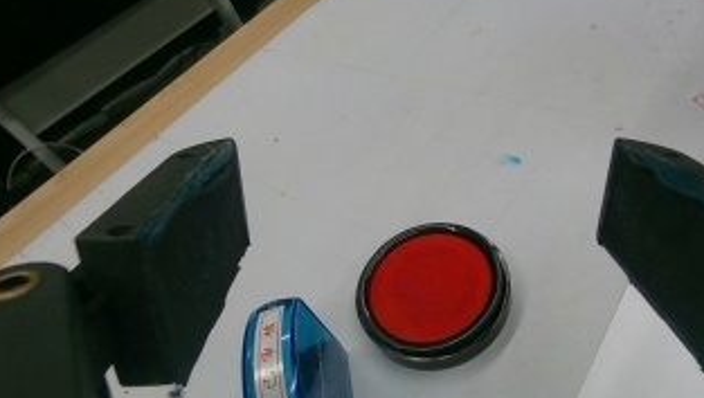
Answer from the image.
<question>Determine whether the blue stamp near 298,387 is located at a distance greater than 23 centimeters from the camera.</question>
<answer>No</answer>
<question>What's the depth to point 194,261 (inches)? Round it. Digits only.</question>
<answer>3</answer>
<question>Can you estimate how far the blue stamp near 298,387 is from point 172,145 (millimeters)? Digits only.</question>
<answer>273</answer>
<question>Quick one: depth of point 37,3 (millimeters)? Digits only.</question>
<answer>1396</answer>
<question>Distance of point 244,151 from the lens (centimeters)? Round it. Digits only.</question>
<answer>35</answer>
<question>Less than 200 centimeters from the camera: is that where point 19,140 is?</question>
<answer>Yes</answer>
